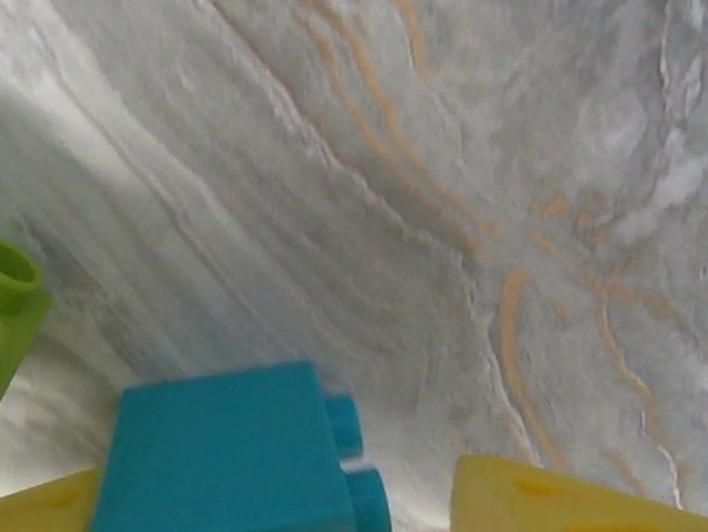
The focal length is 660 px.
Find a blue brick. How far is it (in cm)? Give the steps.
Pixel: (226, 517)
Edges: (96, 503), (354, 503)
Size in the image = 354 − 96 = 258 px
True size ≈ 2.9 cm
Depth = focal length × true size ÷ size in the image = 660 × 2.9 ÷ 258 = 7.4 cm
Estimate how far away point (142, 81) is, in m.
0.082
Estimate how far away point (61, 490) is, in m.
0.081
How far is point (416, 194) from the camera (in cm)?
9.1
